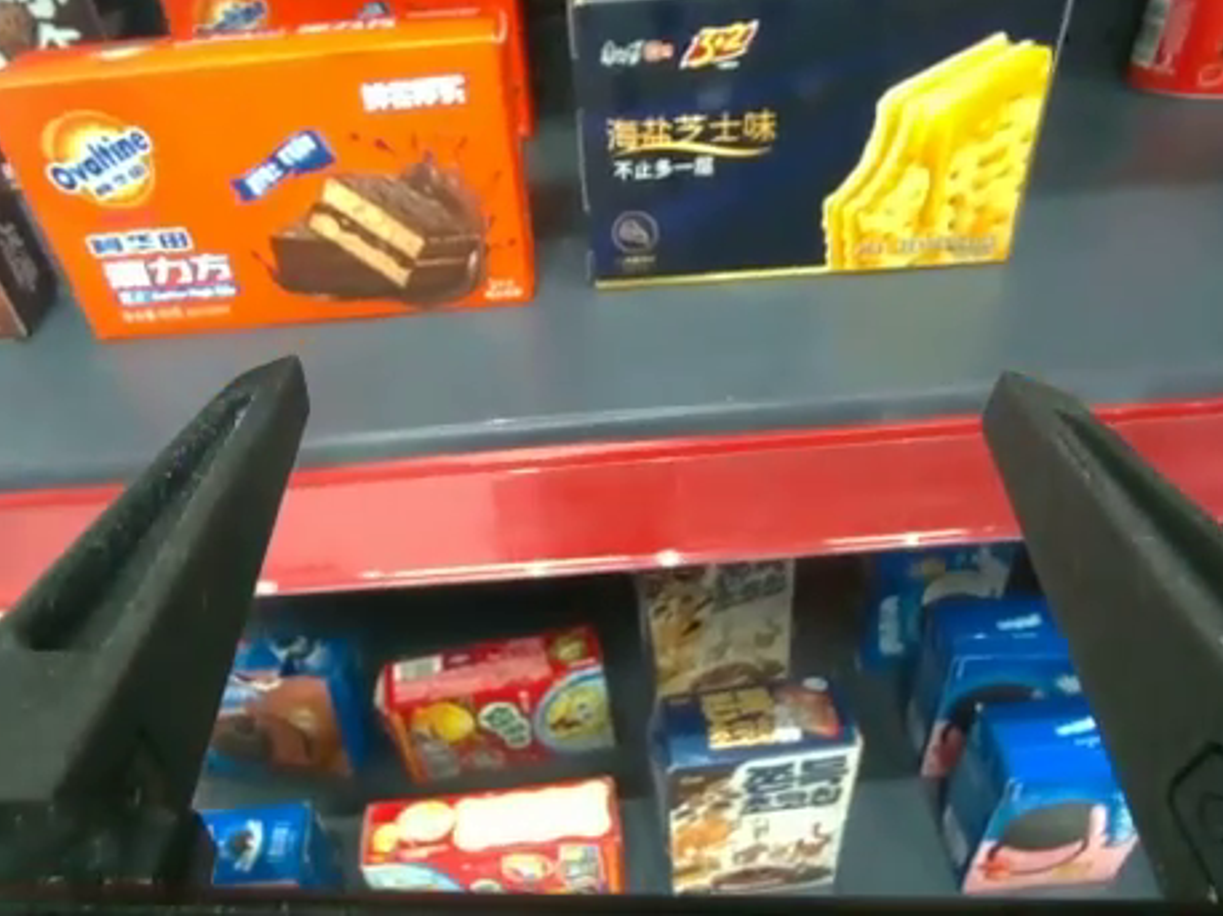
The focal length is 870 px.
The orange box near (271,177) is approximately 10 cm in width.
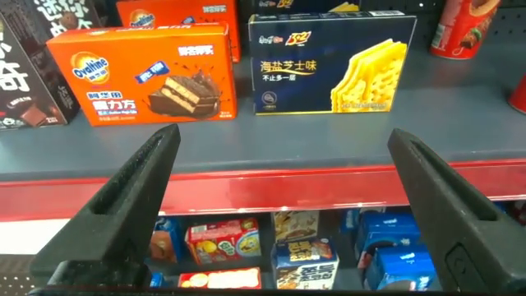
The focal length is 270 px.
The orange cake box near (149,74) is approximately 10 cm in width.
